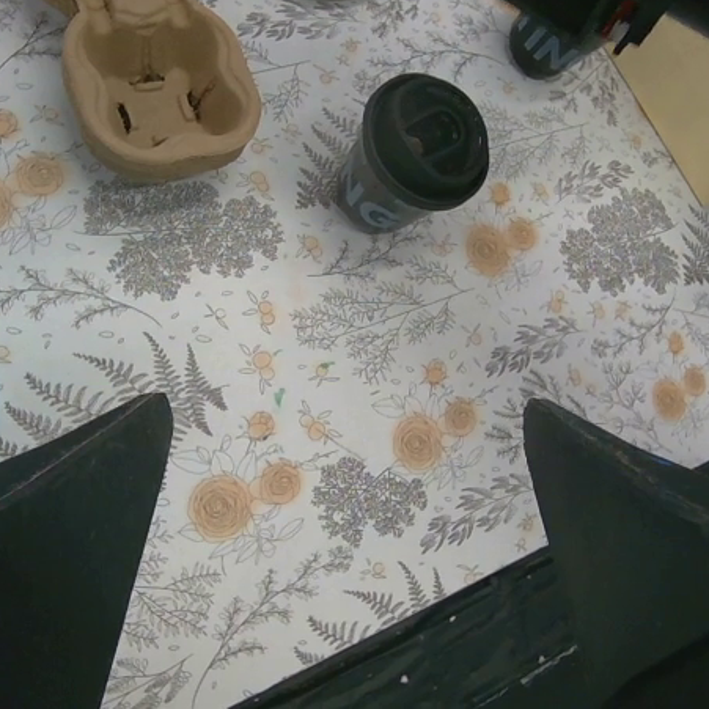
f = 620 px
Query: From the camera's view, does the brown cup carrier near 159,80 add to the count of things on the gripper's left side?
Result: yes
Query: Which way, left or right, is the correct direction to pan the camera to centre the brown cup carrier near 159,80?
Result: left
